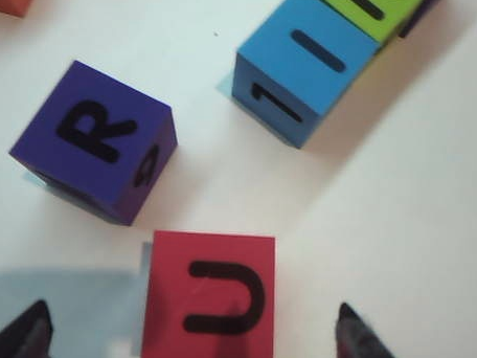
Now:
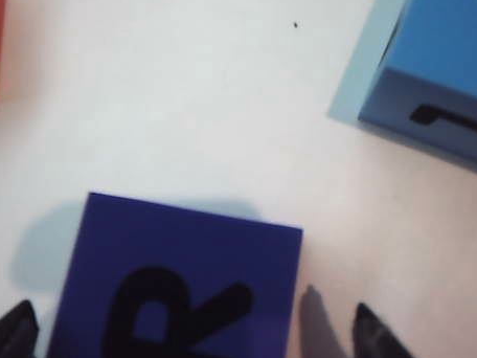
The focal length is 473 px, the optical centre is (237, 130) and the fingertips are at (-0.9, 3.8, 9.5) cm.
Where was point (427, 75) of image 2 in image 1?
[253, 62]
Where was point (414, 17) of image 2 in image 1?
[258, 35]
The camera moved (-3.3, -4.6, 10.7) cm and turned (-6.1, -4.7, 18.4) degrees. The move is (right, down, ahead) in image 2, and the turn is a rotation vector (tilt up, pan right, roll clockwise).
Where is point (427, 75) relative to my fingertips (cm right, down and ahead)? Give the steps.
Same point in image 1: (253, 62)
Lens distortion: small
With the camera's turn undone = (253, 62) rotated by (6.1, 4.7, -18.4) degrees = (261, 2)
Shift in x = 261 - 427 = -166 px
Pixels from centre = 261 - 237 = 24 px
Depth = (focal length · move right - pixels from centre · move ahead) / shift = (473 · (-3.3) - 24 · 10.7) / (-166) = (-1560.9 - 256.8) / (-166) = -1817.7 / (-166) = 11.0 cm
Right of the camera = (x - centre x) · depth / focal length = (427 - 237) · 11.0 / 473 = 4.4 cm
Down from the camera = (y - centre y) · depth / focal length = (75 - 130) · 11.0 / 473 = -1.3 cm
Offset = (right, down, depth) - fingertips = (4.4, -1.3, 11.0) - (-0.9, 3.8, 9.5) = (5.3, -5.1, 1.5) cm
Between the fingers? no
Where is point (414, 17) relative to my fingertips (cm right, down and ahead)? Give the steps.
Same point in image 1: (258, 35)
Lens distortion: small
With the camera's turn undone = (258, 35) rotated by (6.1, 4.7, -18.4) degrees = (257, -27)
Shift in x = 257 - 414 = -157 px
Pixels from centre = 257 - 237 = 20 px
Depth = (focal length · move right - pixels from centre · move ahead) / shift = (473 · (-3.3) - 20 · 10.7) / (-157) = (-1560.9 - 214) / (-157) = -1774.9 / (-157) = 11.3 cm
Right of the camera = (x - centre x) · depth / focal length = (414 - 237) · 11.3 / 473 = 4.2 cm
Down from the camera = (y - centre y) · depth / focal length = (17 - 130) · 11.3 / 473 = -2.7 cm
Offset = (right, down, depth) - fingertips = (4.2, -2.7, 11.3) - (-0.9, 3.8, 9.5) = (5.1, -6.5, 1.8) cm
Between the fingers? no
